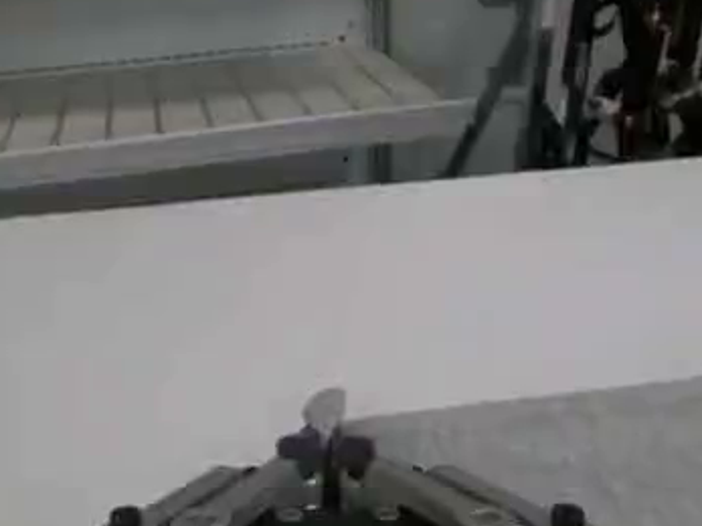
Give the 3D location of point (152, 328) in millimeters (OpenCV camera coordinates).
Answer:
(-89, 30, 292)

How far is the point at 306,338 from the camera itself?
288mm

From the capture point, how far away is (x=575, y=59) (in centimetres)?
94.6

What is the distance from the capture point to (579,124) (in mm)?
983

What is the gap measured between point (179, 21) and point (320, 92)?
303mm

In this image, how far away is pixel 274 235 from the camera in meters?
0.374

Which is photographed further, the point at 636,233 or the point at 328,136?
the point at 328,136

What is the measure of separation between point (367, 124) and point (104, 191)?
491 millimetres

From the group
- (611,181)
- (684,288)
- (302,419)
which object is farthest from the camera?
(611,181)

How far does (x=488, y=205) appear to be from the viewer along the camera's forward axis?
1.342 ft

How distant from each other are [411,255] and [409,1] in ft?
2.706

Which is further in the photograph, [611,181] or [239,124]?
[239,124]

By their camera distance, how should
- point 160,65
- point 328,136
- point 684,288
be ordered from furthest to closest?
point 160,65, point 328,136, point 684,288

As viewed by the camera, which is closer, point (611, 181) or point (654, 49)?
point (611, 181)

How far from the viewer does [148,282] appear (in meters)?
0.328

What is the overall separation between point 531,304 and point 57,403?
0.210 m

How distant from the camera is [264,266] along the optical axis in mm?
344

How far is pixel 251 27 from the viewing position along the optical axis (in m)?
1.067

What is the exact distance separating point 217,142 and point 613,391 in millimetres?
571

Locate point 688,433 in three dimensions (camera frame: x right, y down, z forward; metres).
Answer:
(0.117, 0.060, 0.243)

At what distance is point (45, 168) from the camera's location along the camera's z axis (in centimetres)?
69.2

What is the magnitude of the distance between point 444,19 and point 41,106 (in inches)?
24.85

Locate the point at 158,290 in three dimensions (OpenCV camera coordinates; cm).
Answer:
(-9.5, 1.4, 32.2)
